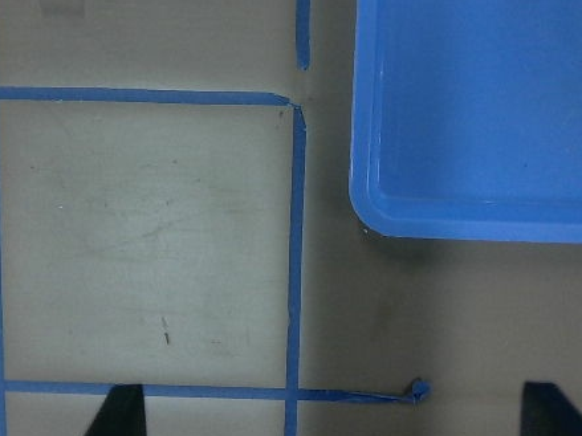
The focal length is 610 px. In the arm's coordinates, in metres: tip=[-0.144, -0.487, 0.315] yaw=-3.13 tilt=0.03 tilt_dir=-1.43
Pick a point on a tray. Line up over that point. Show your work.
Tray: pixel (530, 90)
Where the gripper would land: (309, 209)
Gap right in the image ≈ 0.171 m
Gap up in the image ≈ 0.088 m
Image right, in the arm's axes = (cos(yaw), sin(yaw)) = (cos(-3.13), sin(-3.13)) = (-1.000, -0.012)
Image up, in the arm's axes = (-sin(yaw), cos(yaw)) = (0.012, -1.000)
Move = gap right × image right + gap up × image up = 0.171 × (-1.000, -0.012) + 0.088 × (0.012, -1.000) = (-0.170, -0.090) m
New position = tip + move = (-0.144, -0.487) + (-0.170, -0.090) = (-0.314, -0.577) m
Distance to move = √((-0.170)² + (-0.090)²) = 0.192 m
Lined up before the move (within 0.02 m)? 0.192 ≥ 0.02, so no
